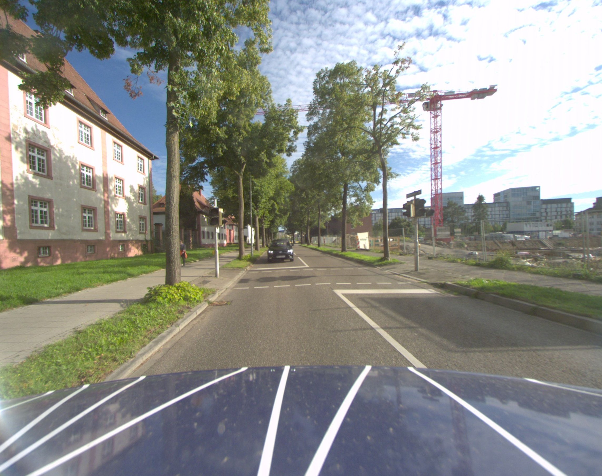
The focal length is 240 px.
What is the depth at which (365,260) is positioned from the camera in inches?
601

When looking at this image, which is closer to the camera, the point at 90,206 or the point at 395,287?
the point at 395,287

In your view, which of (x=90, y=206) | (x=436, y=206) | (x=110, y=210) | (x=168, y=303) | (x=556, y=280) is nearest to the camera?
(x=168, y=303)

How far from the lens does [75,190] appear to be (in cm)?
1685

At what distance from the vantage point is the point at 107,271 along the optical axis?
1095cm

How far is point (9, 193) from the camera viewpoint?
12.5 metres

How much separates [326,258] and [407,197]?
9.82 meters

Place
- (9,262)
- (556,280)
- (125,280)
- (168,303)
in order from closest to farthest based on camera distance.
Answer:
(168,303), (556,280), (125,280), (9,262)

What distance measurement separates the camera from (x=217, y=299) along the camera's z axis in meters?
6.92

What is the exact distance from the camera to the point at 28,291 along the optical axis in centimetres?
661

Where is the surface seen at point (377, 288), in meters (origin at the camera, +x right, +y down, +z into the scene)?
(2.52, 1.70, 8.12)

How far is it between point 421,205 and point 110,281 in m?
12.5

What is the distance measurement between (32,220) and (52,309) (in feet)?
44.2

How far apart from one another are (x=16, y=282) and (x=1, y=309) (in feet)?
13.9

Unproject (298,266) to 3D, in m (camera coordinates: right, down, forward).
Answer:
(-0.21, 1.75, 14.48)

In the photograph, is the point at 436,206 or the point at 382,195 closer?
the point at 382,195

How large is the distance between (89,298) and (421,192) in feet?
39.4

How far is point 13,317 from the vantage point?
487cm

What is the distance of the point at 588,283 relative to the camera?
7288mm

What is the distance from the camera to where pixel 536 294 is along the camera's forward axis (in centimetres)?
626

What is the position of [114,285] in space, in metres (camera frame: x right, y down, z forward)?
(-6.81, 1.72, 8.33)

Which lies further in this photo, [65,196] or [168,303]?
[65,196]

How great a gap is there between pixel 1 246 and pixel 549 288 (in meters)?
23.3
